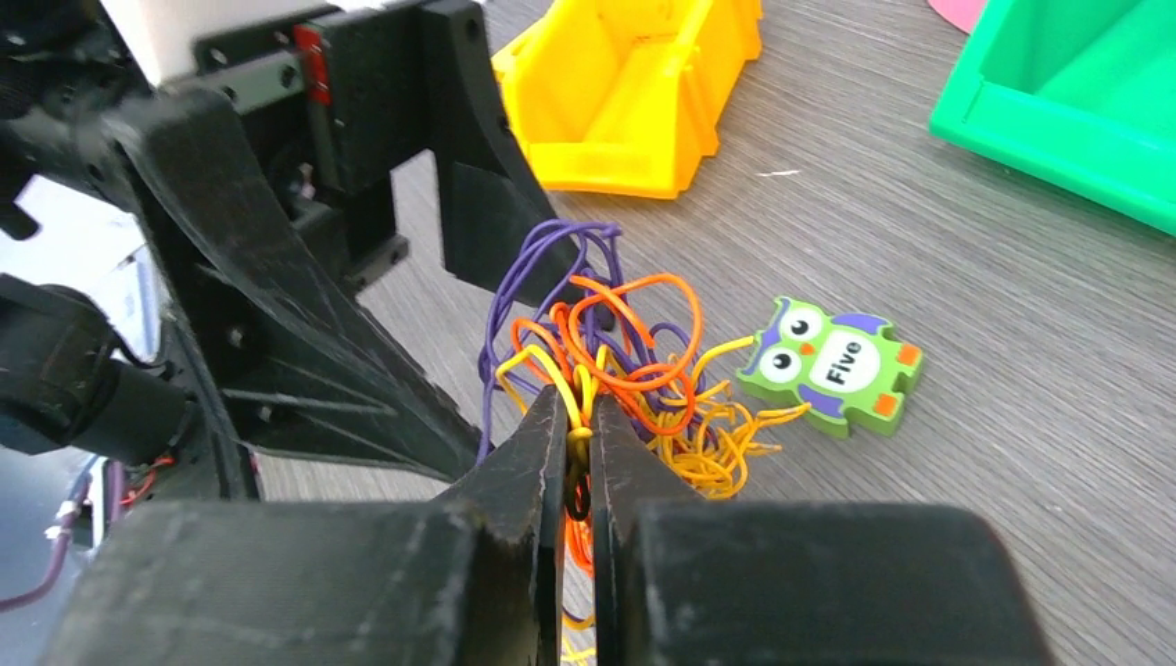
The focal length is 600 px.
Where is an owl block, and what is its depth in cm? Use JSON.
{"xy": [831, 361], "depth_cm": 26.4}
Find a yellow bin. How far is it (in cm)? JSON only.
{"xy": [619, 72], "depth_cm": 45.9}
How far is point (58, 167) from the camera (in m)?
0.189
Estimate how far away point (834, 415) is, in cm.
25.2
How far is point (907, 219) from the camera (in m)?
0.304
